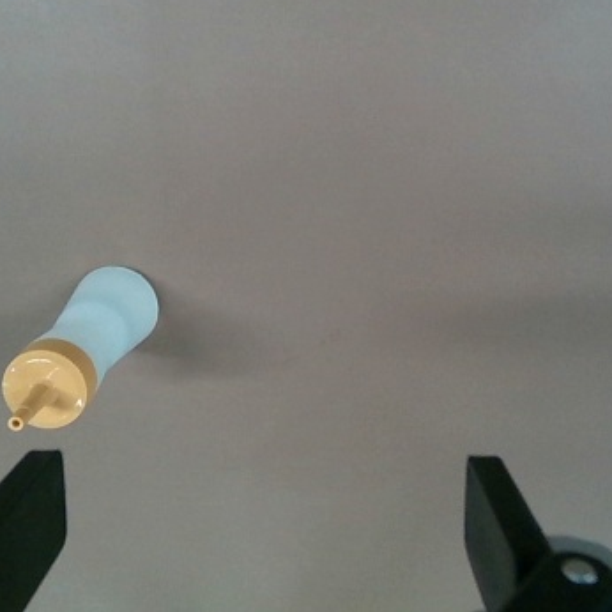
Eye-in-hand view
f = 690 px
* **forward gap from the jaw tips along the approach axis to the bottle:** 24.4 cm
* **gripper lateral delta to the bottle:** left: 14.7 cm
